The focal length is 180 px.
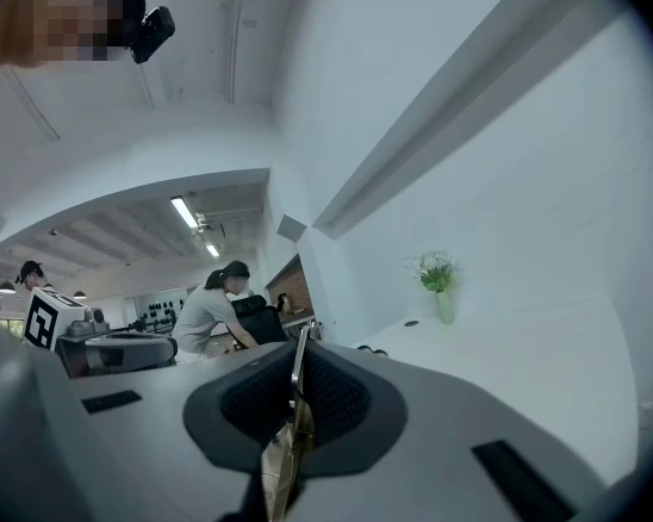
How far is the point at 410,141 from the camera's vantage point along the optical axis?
2.132 ft

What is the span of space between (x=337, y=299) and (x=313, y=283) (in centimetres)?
27.8

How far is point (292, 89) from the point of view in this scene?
1103 mm

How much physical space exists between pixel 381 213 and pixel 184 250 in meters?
6.13

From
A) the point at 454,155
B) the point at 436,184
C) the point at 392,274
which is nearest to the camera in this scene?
the point at 454,155

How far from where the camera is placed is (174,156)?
1.13 metres

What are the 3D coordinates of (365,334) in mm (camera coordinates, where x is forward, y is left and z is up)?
(1305, -296, -548)

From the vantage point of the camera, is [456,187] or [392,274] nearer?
[456,187]

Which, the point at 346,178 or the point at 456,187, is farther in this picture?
the point at 346,178

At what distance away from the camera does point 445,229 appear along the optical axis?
0.65 m

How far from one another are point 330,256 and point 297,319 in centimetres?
102.1

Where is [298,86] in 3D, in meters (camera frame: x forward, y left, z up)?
(1.008, 0.174, 1.317)

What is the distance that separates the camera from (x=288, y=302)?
320.5 cm

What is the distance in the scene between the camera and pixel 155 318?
4.30m

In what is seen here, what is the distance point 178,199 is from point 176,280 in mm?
3862

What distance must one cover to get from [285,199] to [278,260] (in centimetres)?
187.2

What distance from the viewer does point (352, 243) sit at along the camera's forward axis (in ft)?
4.07

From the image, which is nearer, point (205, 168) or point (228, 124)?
point (205, 168)

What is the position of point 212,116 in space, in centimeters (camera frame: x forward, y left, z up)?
(133.4, 116.2, 153.3)

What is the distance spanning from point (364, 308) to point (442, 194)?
88.6 cm

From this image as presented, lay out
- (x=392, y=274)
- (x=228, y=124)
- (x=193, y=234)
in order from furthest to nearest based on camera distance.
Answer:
(x=193, y=234) → (x=228, y=124) → (x=392, y=274)

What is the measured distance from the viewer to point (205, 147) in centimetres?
126.1

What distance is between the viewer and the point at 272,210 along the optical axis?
5.528 ft
